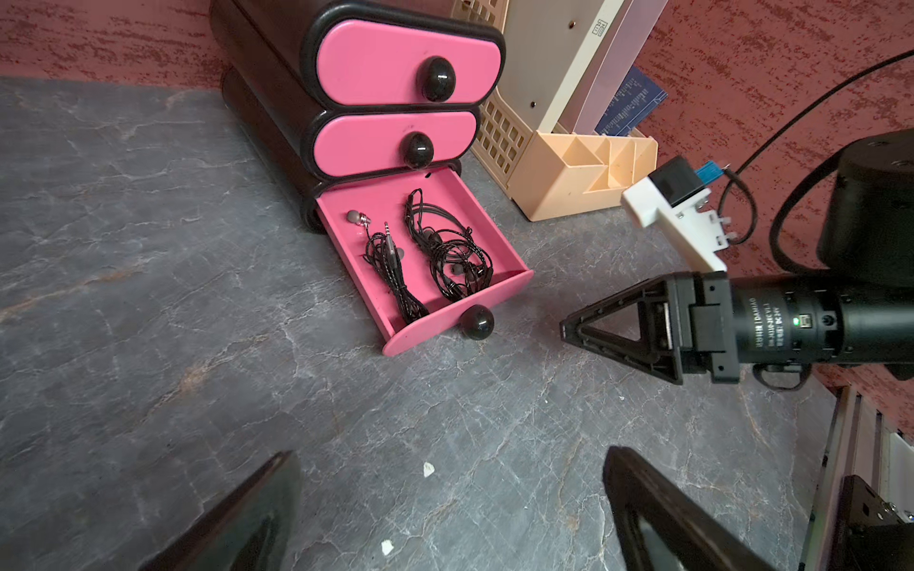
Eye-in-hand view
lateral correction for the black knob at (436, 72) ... Left.
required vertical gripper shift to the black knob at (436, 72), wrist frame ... 0.111m up.
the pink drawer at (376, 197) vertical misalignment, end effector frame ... 0.006m up.
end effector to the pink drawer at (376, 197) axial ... 0.298m.
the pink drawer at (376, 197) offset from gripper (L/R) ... 0.086m left.
